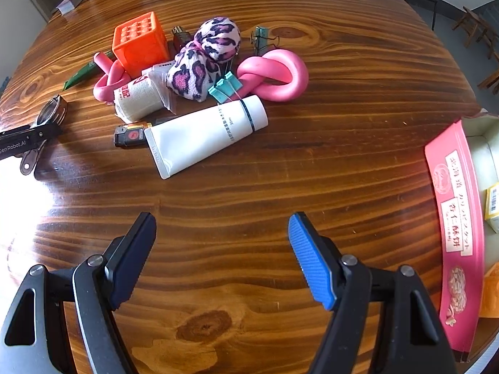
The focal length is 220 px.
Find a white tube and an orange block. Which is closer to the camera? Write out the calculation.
White tube: at (181, 142), depth ~ 17.6 cm
Orange block: at (140, 45), depth ~ 20.3 cm
Comparison: 17.6 < 20.3
Answer: white tube
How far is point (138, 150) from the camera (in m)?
0.199
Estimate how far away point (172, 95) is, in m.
0.201
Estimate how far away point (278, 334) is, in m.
0.123
